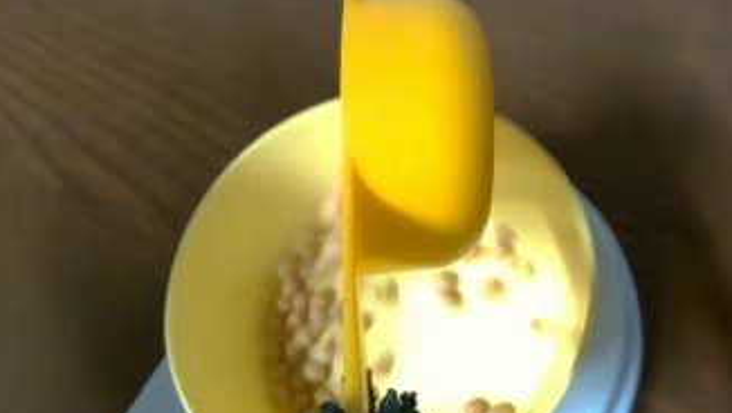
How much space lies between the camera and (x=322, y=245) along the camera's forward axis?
24.1cm

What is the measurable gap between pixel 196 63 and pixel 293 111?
0.068 metres

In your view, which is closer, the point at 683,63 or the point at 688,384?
the point at 688,384

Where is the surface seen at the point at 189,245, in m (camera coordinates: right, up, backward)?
(-0.053, -0.012, -0.216)

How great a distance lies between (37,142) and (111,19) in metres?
0.083

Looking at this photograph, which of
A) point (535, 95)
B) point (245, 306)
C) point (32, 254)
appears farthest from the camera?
point (32, 254)

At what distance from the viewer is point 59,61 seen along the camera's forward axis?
40.2 cm

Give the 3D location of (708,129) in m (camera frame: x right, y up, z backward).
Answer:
(0.129, 0.029, -0.279)

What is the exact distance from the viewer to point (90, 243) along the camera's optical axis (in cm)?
33.6

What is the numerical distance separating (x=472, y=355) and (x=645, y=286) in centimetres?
8.7

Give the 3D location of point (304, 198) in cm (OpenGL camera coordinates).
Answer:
(-2.0, 0.3, -23.5)

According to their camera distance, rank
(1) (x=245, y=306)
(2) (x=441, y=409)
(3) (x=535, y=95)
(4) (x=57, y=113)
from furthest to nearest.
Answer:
(4) (x=57, y=113) → (3) (x=535, y=95) → (1) (x=245, y=306) → (2) (x=441, y=409)

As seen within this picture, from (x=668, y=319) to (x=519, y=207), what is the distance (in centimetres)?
8.8

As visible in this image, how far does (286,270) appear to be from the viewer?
0.239 meters

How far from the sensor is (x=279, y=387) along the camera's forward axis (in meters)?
0.228

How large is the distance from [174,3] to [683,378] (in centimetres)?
31.0

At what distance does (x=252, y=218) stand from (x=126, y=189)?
140mm

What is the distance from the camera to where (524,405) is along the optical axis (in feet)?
0.613

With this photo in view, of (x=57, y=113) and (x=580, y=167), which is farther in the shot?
(x=57, y=113)

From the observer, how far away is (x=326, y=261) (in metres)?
0.240

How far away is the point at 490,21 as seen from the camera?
33.1 centimetres

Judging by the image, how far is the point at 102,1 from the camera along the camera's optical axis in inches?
16.36

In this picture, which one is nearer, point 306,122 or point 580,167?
point 306,122
